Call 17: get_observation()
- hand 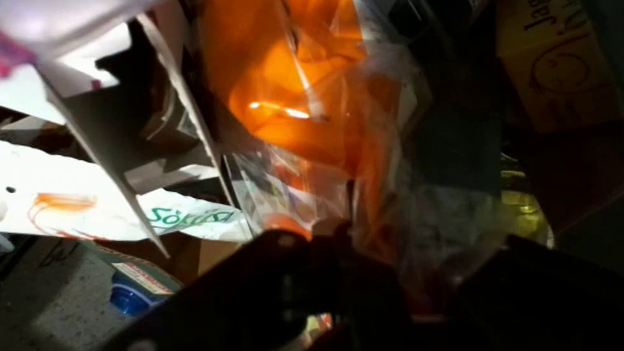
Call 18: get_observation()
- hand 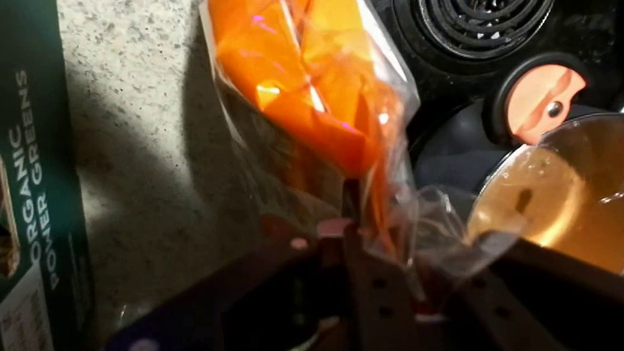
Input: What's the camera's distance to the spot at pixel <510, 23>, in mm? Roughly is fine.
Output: 524 mm
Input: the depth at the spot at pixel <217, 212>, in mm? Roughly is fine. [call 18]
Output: 556 mm
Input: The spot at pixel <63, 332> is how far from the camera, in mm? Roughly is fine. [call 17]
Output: 921 mm
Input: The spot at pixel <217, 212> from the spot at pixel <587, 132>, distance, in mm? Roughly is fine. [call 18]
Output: 385 mm
